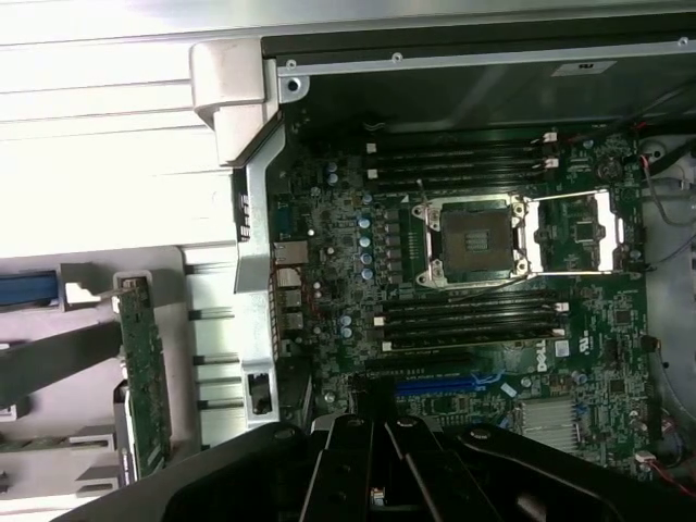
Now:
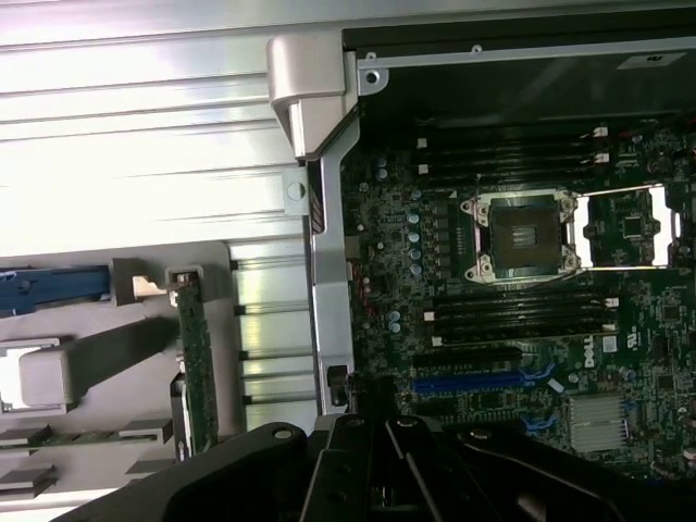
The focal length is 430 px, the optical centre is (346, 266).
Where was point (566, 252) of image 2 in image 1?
[517, 257]
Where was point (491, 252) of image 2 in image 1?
[442, 257]
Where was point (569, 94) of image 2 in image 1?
[511, 99]
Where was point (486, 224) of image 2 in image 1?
[438, 229]
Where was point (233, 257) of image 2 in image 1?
[188, 261]
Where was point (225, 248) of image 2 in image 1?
[179, 253]
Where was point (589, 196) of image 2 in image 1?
[540, 201]
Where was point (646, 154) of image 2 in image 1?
[597, 160]
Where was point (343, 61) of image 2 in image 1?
[262, 69]
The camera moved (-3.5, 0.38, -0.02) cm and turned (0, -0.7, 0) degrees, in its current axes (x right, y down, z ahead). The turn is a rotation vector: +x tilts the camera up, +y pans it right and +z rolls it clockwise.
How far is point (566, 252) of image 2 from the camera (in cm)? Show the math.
In image 1: (517, 257)
Lens distortion: small
Without the rotation = (517, 257) rotated by (0, 0.7, 0) degrees = (523, 257)
Parallax in x = 523 - 566 = -43 px
Pixels from centre = 523 - 346 = 177 px
Depth = (focal length × move right - pixels from centre × move ahead) / parallax = (430 × (-3.5) - 177 × (-0.02)) / (-43) = (-1505 - (-3.54)) / (-43) = -1501.46 / (-43) = 34.9 cm
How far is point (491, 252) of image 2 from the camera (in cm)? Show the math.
In image 1: (442, 257)
Lens distortion: small
Without the rotation = (442, 257) rotated by (0, 0.7, 0) degrees = (448, 257)
Parallax in x = 448 - 491 = -43 px
Pixels from centre = 448 - 346 = 102 px
Depth = (focal length × move right - pixels from centre × move ahead) / parallax = (430 × (-3.5) - 102 × (-0.02)) / (-43) = (-1505 - (-2.04)) / (-43) = -1502.96 / (-43) = 35.0 cm
